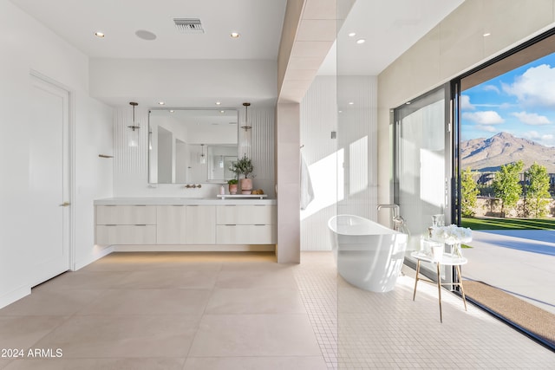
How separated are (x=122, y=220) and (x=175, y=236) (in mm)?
795

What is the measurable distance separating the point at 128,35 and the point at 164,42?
1.29 ft

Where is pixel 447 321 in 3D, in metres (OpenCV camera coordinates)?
(0.37, 0.29, 0.63)

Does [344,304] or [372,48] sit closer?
[372,48]

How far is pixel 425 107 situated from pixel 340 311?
0.92 m

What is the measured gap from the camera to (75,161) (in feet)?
12.0

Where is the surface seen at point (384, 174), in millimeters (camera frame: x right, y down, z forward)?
(322, -31, 877)

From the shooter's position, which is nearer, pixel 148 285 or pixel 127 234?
pixel 148 285

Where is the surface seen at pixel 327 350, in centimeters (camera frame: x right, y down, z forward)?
(34, 113, 199)

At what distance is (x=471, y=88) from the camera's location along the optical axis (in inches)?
22.6

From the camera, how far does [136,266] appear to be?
3939 millimetres

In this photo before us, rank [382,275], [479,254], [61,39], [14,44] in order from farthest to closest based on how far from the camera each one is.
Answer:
[61,39]
[14,44]
[382,275]
[479,254]

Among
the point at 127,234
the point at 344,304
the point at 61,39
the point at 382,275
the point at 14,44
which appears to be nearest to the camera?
the point at 382,275

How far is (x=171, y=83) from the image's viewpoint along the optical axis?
408 centimetres

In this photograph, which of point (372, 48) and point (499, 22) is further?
point (372, 48)

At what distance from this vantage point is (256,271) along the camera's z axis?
3717 millimetres

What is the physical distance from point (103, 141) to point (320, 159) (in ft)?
11.0

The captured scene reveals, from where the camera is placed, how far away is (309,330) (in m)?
2.25

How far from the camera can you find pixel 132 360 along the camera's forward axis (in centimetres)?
187

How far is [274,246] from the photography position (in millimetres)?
4746

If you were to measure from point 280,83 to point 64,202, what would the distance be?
3.06m

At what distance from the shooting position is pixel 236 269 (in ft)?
12.5

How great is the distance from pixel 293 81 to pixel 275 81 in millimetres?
825
